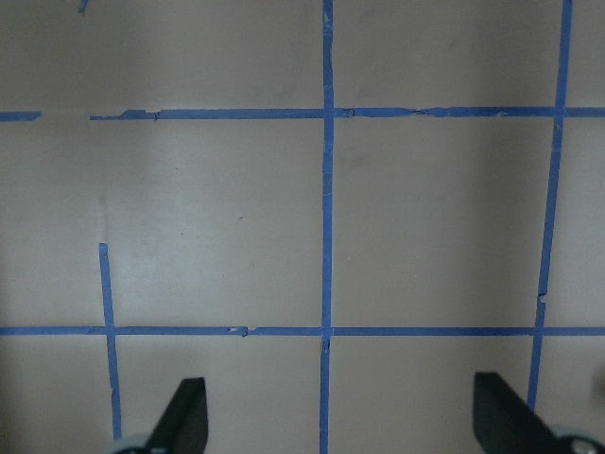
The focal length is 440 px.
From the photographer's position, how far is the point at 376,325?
1.630 feet

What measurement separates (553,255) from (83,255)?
0.517 m

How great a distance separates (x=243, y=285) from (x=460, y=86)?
312 mm

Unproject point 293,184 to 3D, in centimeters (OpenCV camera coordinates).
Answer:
(-1.2, -4.5, 47.0)

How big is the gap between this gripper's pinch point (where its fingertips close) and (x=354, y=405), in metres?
0.388

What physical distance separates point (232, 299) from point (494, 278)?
292 millimetres

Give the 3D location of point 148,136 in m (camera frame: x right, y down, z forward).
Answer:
(-0.164, -0.095, 0.464)

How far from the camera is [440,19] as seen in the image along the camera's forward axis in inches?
17.25

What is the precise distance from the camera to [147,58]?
450 mm

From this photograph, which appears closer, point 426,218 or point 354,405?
point 426,218

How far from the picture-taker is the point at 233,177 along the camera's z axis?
1.542ft

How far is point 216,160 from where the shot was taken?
18.39 inches

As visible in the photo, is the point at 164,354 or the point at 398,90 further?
the point at 164,354

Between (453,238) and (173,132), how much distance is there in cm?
32.0

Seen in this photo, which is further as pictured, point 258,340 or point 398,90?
point 258,340

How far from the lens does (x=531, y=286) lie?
485 millimetres

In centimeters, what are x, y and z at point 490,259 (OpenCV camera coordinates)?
(20.3, 3.6, 48.1)

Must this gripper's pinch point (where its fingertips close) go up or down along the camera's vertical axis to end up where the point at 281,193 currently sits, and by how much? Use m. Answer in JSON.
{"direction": "up", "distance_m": 0.094}

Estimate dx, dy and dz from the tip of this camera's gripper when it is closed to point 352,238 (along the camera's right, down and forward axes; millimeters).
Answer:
(40, -45, 319)

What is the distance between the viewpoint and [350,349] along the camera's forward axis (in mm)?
502

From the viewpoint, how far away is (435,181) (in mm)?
467

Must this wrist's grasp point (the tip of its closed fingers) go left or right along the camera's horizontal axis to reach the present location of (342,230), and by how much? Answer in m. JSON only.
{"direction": "right", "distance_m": 0.030}

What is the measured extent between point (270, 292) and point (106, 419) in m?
0.255

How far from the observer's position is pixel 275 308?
19.49 inches

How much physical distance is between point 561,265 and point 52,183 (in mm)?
561
